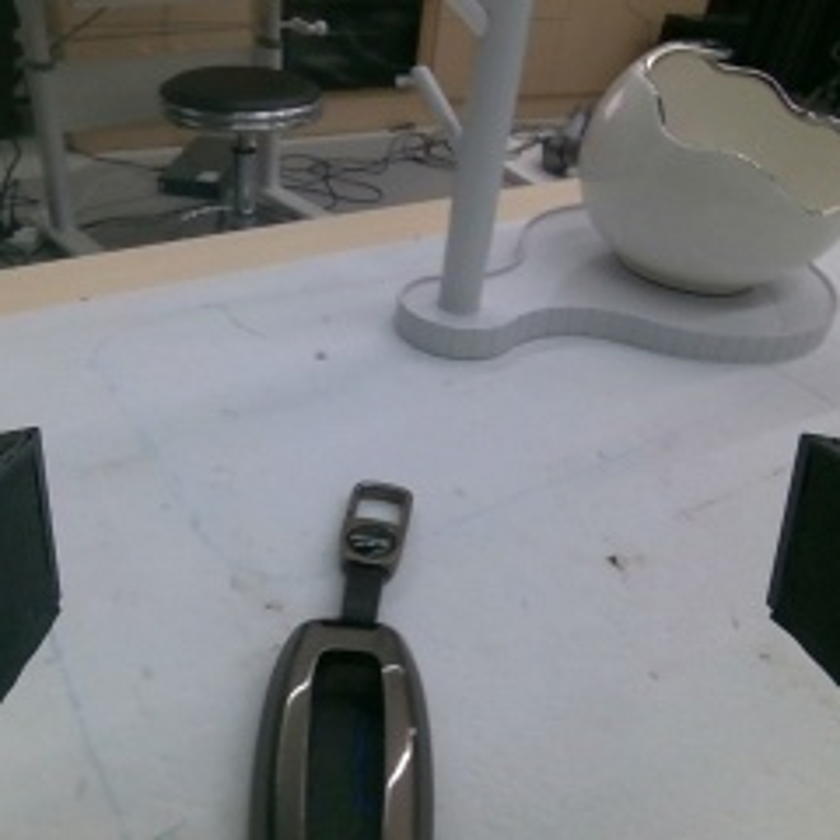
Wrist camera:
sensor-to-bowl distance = 33.3 cm
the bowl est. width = 12.5 cm
